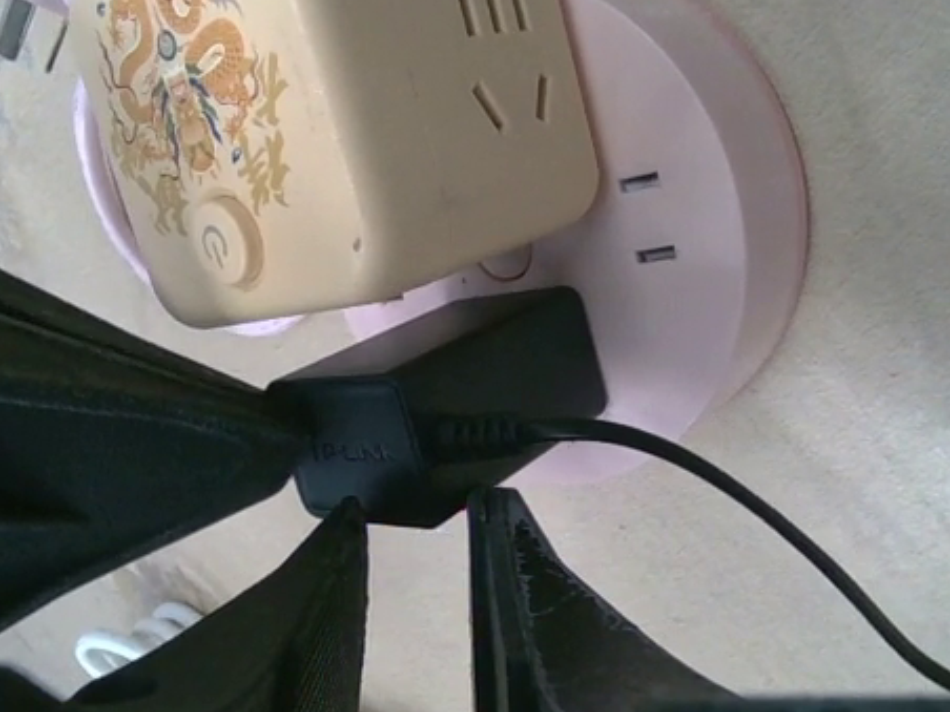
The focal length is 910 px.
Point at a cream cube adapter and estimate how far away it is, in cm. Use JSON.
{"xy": [318, 38], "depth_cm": 10.9}
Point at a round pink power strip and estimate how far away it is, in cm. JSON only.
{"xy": [677, 259], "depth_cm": 15.4}
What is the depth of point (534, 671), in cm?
7.7
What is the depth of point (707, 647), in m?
0.213
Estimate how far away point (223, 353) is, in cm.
28.9
